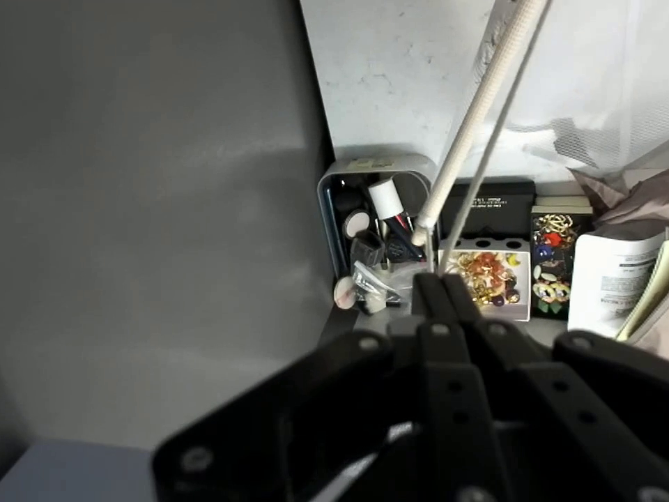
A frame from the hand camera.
point (327, 166) vs point (49, 233) closest: Point (49, 233).
measured distance point (401, 93) to point (90, 61): 15 inches.
lens-to-point (330, 138) distance: 26 inches.
less depth (point (90, 61) vs point (401, 93)): Point (90, 61).
d(point (330, 138), point (653, 87)): 14 inches.
point (436, 150) depth (from camera): 25 inches.
point (653, 87) z distance from camera: 21 inches.
